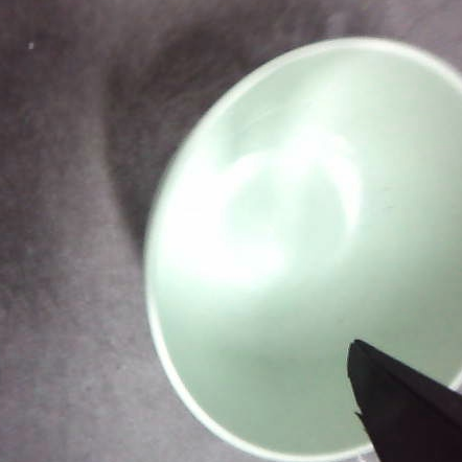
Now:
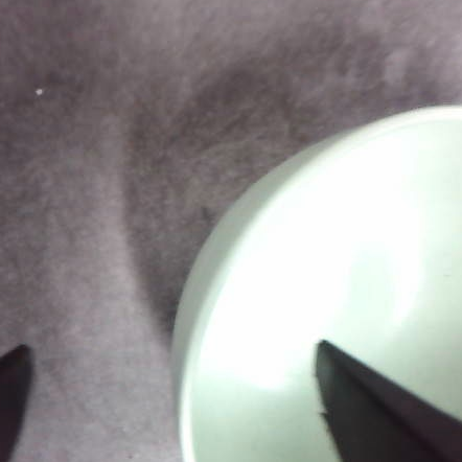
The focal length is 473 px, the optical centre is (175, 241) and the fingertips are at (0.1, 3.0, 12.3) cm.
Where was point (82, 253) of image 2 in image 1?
[70, 184]
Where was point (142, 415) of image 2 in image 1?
[127, 331]
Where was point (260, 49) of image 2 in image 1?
[217, 11]
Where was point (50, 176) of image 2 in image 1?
[42, 117]
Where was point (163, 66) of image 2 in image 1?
[134, 25]
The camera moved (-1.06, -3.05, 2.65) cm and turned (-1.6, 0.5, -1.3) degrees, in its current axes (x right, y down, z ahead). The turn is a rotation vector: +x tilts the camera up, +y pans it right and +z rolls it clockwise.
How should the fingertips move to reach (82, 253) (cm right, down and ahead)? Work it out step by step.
Match in image 1: (70, 184)
Lens distortion: small
Without the rotation = (70, 184) rotated by (1.6, -0.5, 1.3) degrees = (67, 168)
Disparity in y = 168 - 253 = -85 px
Pixels from centre = 168 - 241 = -73 px
Depth = (focal length * move down - pixels from centre * move ahead) / disparity = (473 * (-3.05) - (-73) * 2.65) / (-85) = (-1442.65 - (-193.45)) / (-85) = -1249.2 / (-85) = 14.7 cm
Right of the camera = (x - centre x) * depth / focal length = (82 - 175) * 14.7 / 473 = -2.9 cm
Down from the camera = (y - centre y) * depth / focal length = (253 - 241) * 14.7 / 473 = 0.4 cm
From the fingertips = (right, down, depth) - fingertips = (-2.9, 0.4, 14.7) - (0.1, 3.0, 12.3) = (-3.0, -2.6, 2.4) cm
Would the fingertips close on that exact spot? no
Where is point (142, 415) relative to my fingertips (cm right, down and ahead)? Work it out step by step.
Match in image 1: (127, 331)
Lens distortion: small
Without the rotation = (127, 331) rotated by (1.6, -0.5, 1.3) degrees = (121, 316)
Disparity in y = 316 - 415 = -99 px
Pixels from centre = 316 - 241 = 75 px
Depth = (focal length * move down - pixels from centre * move ahead) / disparity = (473 * (-3.05) - 75 * 2.65) / (-99) = (-1442.65 - 198.75) / (-99) = -1641.4 / (-99) = 16.6 cm
Right of the camera = (x - centre x) * depth / focal length = (142 - 175) * 16.6 / 473 = -1.2 cm
Down from the camera = (y - centre y) * depth / focal length = (415 - 241) * 16.6 / 473 = 6.1 cm
From the fingertips = (right, down, depth) - fingertips = (-1.2, 6.1, 16.6) - (0.1, 3.0, 12.3) = (-1.3, 3.1, 4.3) cm
Would the fingertips close on that exact spot? no
